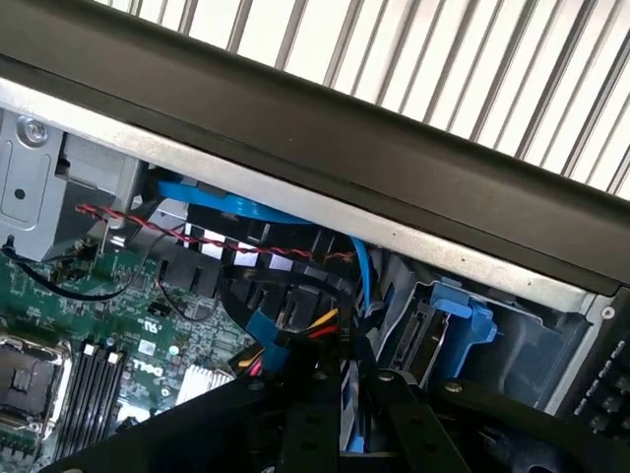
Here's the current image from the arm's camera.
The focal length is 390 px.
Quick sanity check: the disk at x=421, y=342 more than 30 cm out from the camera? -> Nope.
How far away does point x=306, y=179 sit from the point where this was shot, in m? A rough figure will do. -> 0.15 m or so.
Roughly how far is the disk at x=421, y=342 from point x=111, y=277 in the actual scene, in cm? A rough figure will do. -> Around 26 cm, point to point.
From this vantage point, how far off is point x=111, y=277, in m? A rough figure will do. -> The depth is 0.32 m.
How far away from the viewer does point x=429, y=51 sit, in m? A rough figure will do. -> Roughly 0.30 m.
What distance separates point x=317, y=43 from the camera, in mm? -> The depth is 298 mm.
